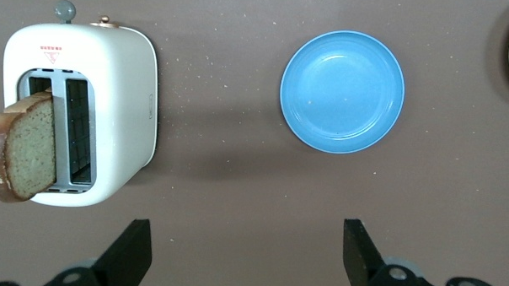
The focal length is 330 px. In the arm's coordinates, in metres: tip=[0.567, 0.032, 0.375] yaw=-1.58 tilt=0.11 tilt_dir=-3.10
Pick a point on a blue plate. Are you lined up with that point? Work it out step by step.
Blue plate: pixel (342, 92)
Spot straight below the gripper: (261, 93)
Offset right in the picture ~ 0.133 m
Offset up in the picture ~ -0.001 m
Picture right, in the arm's axes = (cos(yaw), sin(yaw)) = (cos(-1.58), sin(-1.58)) = (-0.009, -1.000)
Picture up, in the arm's axes = (-sin(yaw), cos(yaw)) = (1.000, -0.009)
Move = offset right * picture right + offset up * picture up = 0.133 * (-0.009, -1.000) + (-0.001) * (1.000, -0.009) = (-0.002, -0.133) m
Goal = tip + move = (0.567, 0.032) + (-0.002, -0.133) = (0.565, -0.101) m
Length of the move = sqrt((-0.002)**2 + (-0.133)**2) = 0.133 m
Lined up (within 0.02 m)? 0.133 >= 0.02, so no
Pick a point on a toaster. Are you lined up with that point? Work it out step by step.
Toaster: pixel (99, 67)
Spot straight below the gripper: (261, 93)
Offset right in the picture ~ -0.181 m
Offset up in the picture ~ 0.063 m
Picture right, in the arm's axes = (cos(yaw), sin(yaw)) = (cos(-1.58), sin(-1.58)) = (-0.009, -1.000)
Picture up, in the arm's axes = (-sin(yaw), cos(yaw)) = (1.000, -0.009)
Move = offset right * picture right + offset up * picture up = -0.181 * (-0.009, -1.000) + 0.063 * (1.000, -0.009) = (0.065, 0.180) m
Goal = tip + move = (0.567, 0.032) + (0.065, 0.180) = (0.632, 0.212) m
Length of the move = sqrt(0.065**2 + 0.180**2) = 0.191 m
Lined up (within 0.02 m)? 0.191 >= 0.02, so no
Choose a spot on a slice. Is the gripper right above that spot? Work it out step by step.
Slice: pixel (25, 126)
Spot straight below the gripper: (261, 93)
Offset right in the picture ~ -0.242 m
Offset up in the picture ~ 0.008 m (measured parallel to the ground, though from here the point appears below the landing spot)
Picture right, in the arm's axes = (cos(yaw), sin(yaw)) = (cos(-1.58), sin(-1.58)) = (-0.009, -1.000)
Picture up, in the arm's axes = (-sin(yaw), cos(yaw)) = (1.000, -0.009)
Move = offset right * picture right + offset up * picture up = -0.242 * (-0.009, -1.000) + 0.008 * (1.000, -0.009) = (0.010, 0.242) m
Goal = tip + move = (0.567, 0.032) + (0.010, 0.242) = (0.577, 0.274) m
Length of the move = sqrt(0.010**2 + 0.242**2) = 0.242 m
Lined up (within 0.02 m)? 0.242 >= 0.02, so no
